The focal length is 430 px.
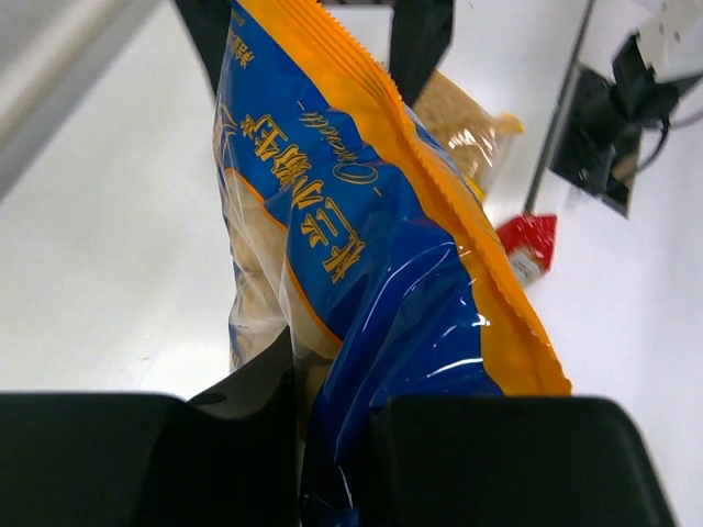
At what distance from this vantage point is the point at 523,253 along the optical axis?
1.504 ft

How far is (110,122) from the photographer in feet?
1.389

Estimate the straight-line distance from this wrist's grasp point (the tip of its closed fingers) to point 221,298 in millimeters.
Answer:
281

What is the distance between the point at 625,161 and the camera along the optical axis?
1.901 ft

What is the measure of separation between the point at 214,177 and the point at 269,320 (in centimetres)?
33.7

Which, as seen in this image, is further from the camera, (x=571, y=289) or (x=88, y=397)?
(x=571, y=289)

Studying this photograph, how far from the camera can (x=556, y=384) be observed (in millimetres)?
78

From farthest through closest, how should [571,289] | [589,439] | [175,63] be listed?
[571,289]
[175,63]
[589,439]

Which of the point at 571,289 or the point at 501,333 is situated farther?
the point at 571,289

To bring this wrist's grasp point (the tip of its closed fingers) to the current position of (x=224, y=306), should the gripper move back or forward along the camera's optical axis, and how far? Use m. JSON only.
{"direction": "forward", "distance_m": 0.254}

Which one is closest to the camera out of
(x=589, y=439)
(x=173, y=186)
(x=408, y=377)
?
(x=589, y=439)

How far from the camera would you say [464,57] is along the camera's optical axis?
22.38 inches

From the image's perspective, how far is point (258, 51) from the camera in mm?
139

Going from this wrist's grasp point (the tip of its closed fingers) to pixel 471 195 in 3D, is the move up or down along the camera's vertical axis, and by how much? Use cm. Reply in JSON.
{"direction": "up", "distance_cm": 3.4}

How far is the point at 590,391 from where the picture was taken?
477 millimetres

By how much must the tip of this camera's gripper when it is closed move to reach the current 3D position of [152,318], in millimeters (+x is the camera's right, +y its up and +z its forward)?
(-173, -29, 235)

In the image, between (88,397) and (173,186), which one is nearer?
(88,397)

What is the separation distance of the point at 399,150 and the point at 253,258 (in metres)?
0.061

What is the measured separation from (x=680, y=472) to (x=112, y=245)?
2.115ft

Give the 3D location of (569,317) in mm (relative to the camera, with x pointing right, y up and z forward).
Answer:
(252, -58, 496)

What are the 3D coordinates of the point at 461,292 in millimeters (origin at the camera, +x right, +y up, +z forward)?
(21, -5, 82)

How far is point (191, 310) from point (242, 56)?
0.297m

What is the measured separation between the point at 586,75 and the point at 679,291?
324mm

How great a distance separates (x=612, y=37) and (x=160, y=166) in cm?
68.4

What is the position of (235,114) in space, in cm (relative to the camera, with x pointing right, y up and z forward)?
(-3.7, 4.9, 13.9)

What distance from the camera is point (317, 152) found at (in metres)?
0.118

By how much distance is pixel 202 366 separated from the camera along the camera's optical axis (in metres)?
0.385
